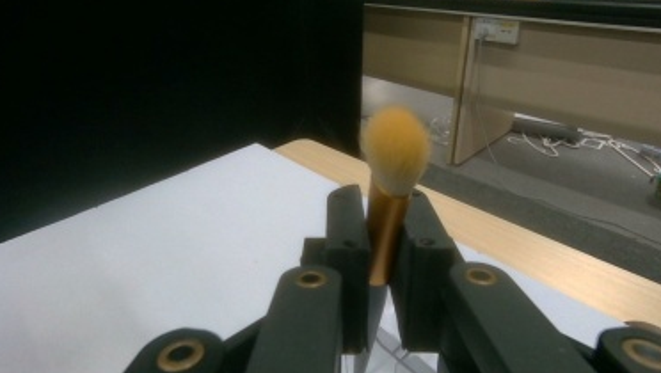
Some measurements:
[INFO] viewer distance to pixel column 462, row 333: 6.3 centimeters
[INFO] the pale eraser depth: not visible
[INFO] makeup brush position in the image: column 391, row 167
